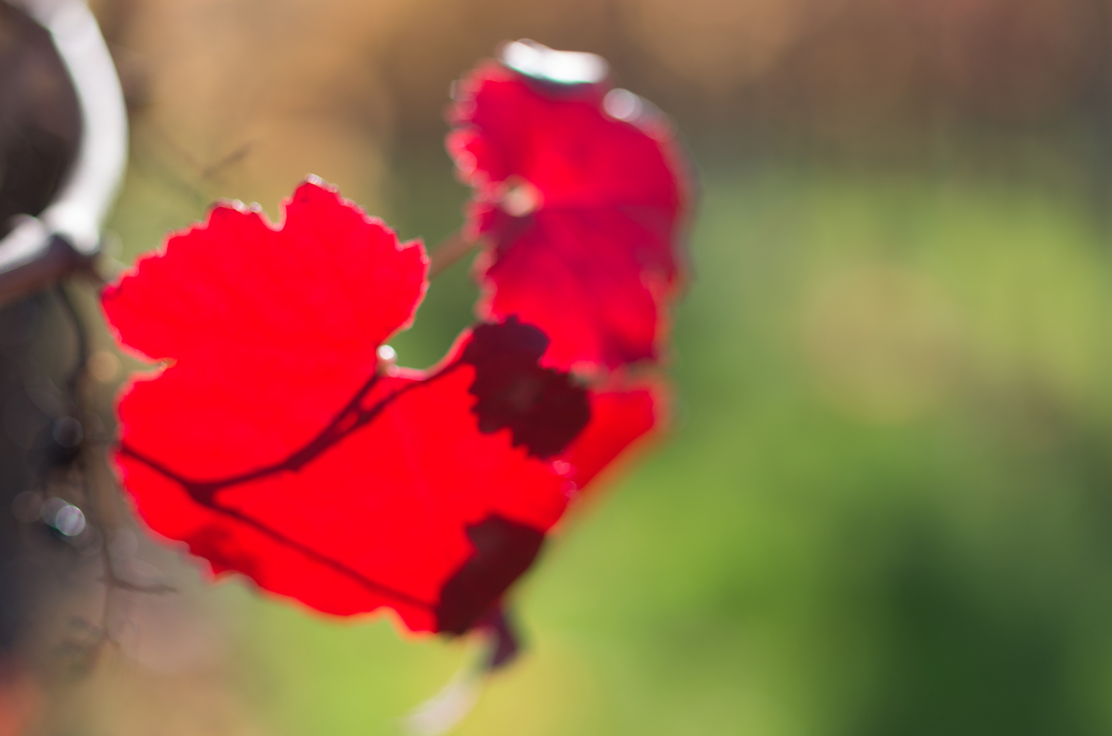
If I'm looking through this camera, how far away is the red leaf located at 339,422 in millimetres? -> Approx. 223 millimeters.
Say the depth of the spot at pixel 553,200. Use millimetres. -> Approx. 289 millimeters.
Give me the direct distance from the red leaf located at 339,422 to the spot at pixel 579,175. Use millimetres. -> Approx. 91 millimeters.
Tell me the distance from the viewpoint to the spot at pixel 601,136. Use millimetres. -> Approx. 300 millimeters.
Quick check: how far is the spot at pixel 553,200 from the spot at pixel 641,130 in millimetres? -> Approx. 33 millimeters.
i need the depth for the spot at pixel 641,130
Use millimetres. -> Approx. 311 millimeters.
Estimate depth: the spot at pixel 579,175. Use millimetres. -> Approx. 292 millimeters.
